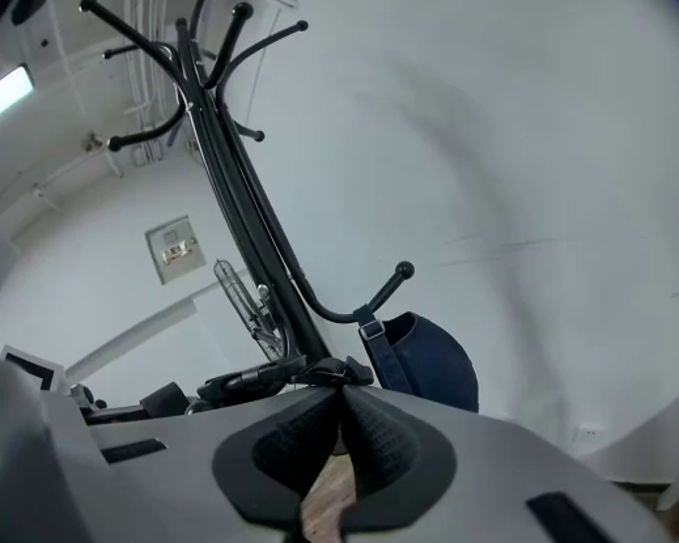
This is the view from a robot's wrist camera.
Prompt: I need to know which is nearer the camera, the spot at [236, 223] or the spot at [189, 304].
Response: The spot at [236, 223]

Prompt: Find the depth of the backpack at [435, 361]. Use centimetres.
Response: 17.8 centimeters

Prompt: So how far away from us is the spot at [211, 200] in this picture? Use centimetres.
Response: 189.3 centimeters

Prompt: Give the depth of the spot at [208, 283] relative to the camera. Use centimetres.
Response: 172.3 centimeters

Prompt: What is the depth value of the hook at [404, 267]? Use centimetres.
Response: 21.3 centimeters

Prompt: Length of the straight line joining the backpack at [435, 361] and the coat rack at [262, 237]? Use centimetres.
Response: 21.5 centimeters

